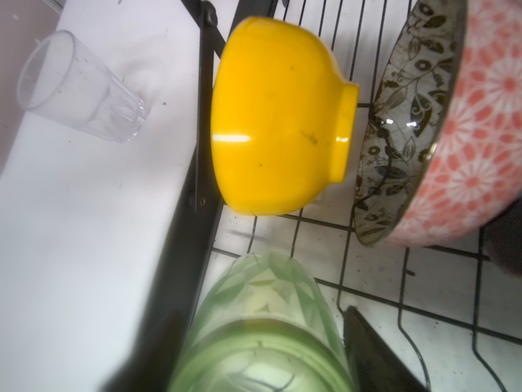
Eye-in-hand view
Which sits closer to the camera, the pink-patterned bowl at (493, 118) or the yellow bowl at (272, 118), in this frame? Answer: pink-patterned bowl
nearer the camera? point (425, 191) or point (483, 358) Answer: point (425, 191)
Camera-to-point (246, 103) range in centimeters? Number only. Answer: 9
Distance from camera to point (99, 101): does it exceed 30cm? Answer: No.
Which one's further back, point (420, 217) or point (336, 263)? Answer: point (336, 263)
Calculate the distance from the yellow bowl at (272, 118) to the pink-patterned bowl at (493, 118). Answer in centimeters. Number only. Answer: 7
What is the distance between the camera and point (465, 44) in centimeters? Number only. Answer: 6
